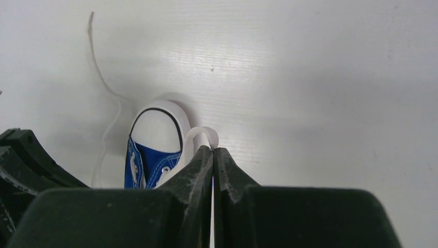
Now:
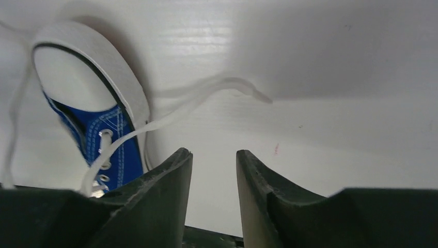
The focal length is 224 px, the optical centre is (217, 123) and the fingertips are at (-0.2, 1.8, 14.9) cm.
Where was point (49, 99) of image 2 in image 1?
[132, 141]
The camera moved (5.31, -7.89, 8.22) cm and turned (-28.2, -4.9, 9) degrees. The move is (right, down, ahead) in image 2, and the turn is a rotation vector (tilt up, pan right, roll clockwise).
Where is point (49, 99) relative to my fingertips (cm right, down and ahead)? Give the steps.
Same point in image 1: (132, 141)
Lens distortion: small
With the camera's turn undone = (132, 141) rotated by (28.2, 4.9, -9) degrees = (143, 40)
Parallax in x = 143 - 49 = 94 px
Pixels from centre = 143 - 217 = -74 px
Depth = (focal length * move right - pixels from centre * move ahead) / parallax = (224 * 5.31 - (-74) * 8.22) / 94 = (1189.44 - (-608.28)) / 94 = 1797.72 / 94 = 19.1 cm
Right of the camera ~ -14.5 cm
Down from the camera ~ -2.0 cm
Offset = (right, down, depth) - fingertips = (-14.5, -2.0, 19.1) - (-0.2, 1.8, 14.9) = (-14.3, -3.8, 4.2) cm
Between the fingers? no
